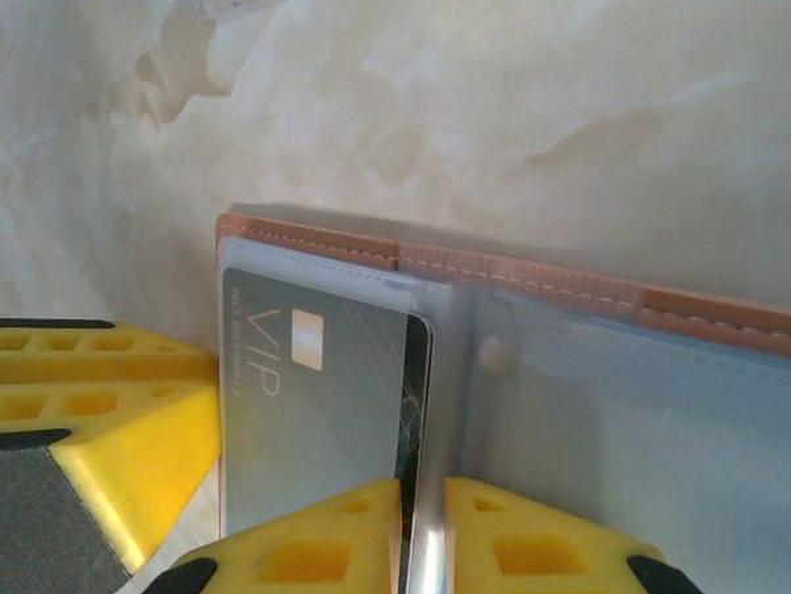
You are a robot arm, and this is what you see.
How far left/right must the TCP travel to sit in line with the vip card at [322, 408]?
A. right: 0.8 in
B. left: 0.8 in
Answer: B
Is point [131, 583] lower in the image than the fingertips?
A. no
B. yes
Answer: B
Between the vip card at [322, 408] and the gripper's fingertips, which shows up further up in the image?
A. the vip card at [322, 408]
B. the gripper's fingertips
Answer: A
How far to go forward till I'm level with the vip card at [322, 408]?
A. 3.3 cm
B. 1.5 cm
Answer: B
